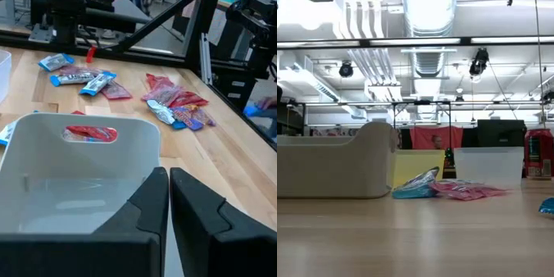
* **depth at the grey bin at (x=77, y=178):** 0.298 m
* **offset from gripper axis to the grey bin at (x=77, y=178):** Left by 0.086 m and down by 0.096 m
